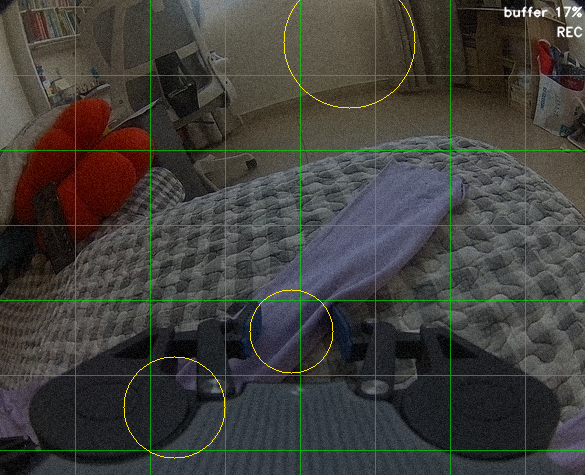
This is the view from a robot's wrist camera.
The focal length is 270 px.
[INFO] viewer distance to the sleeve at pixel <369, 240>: 0.170 m
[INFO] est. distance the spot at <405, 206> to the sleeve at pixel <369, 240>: 0.054 m
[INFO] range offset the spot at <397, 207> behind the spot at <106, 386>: 0.155 m
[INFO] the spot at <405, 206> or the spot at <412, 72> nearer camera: the spot at <405, 206>
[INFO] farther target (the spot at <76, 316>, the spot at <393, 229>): the spot at <76, 316>
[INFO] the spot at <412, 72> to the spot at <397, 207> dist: 1.957 m
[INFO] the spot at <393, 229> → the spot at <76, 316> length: 0.355 m
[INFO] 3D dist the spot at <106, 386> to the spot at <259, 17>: 2.231 m
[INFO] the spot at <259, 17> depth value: 1.480 m
